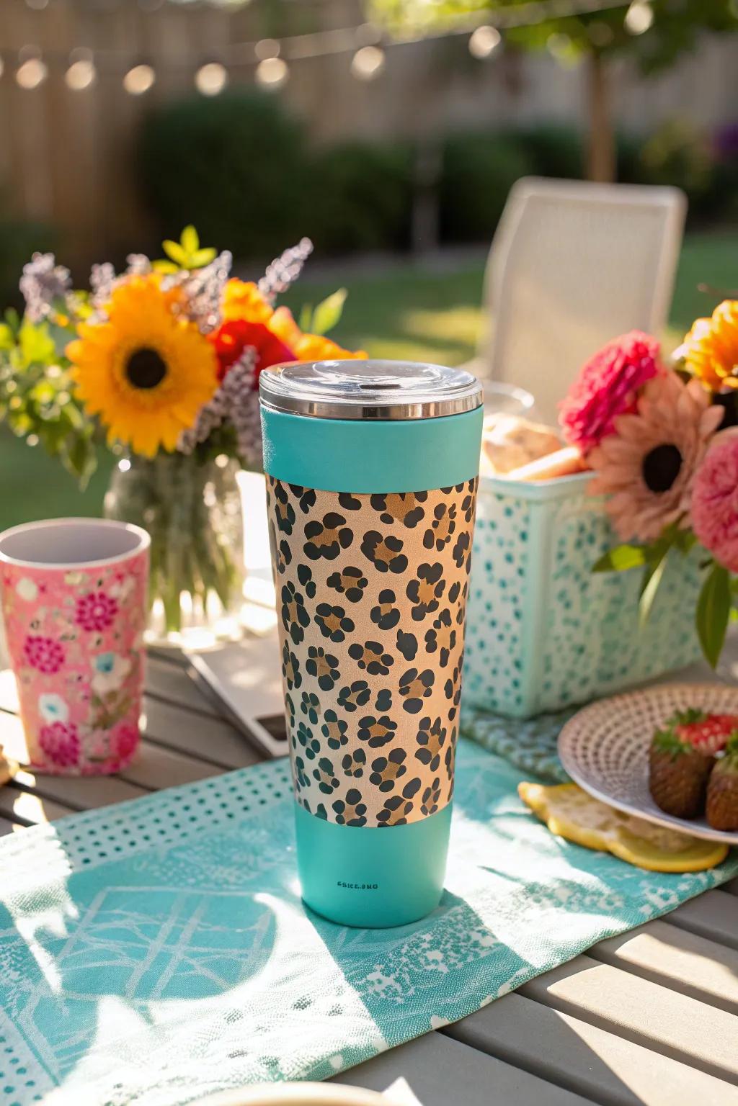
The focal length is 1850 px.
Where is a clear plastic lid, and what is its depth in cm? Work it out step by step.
Position in the image: (370, 390)
Endpoints: (259, 388), (481, 393)
Size in the image = sqrt((481 - 259)^2 + (393 - 388)^2) = 222 px
Physical size: about 8.3 cm
Depth = focal length * physical size / size in the image = 1850 * 8.3 / 222 = 69.2 cm
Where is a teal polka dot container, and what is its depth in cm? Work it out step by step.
Position in the image: (563, 604)
Endpoints: (477, 502), (636, 681)
Size in the image = sqrt((636 - 477)^2 + (681 - 502)^2) = 239 px
Physical size: about 11.6 cm
Depth = focal length * physical size / size in the image = 1850 * 11.6 / 239 = 89.8 cm
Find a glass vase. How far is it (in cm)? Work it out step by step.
Position in the image: (187, 543)
Endpoints: (167, 455), (209, 645)
Size in the image = sqrt((209 - 167)^2 + (645 - 455)^2) = 195 px
Physical size: about 9.9 cm
Depth = focal length * physical size / size in the image = 1850 * 9.9 / 195 = 93.9 cm
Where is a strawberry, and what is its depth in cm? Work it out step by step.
Position in the image: (677, 773)
Endpoints: (667, 724), (687, 817)
Size in the image = sqrt((687 - 667)^2 + (817 - 724)^2) = 95 px
Physical size: about 4.0 cm
Depth = focal length * physical size / size in the image = 1850 * 4.0 / 95 = 77.9 cm
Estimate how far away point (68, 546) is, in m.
0.873
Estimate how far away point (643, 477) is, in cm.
85.7
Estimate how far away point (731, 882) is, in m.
0.765
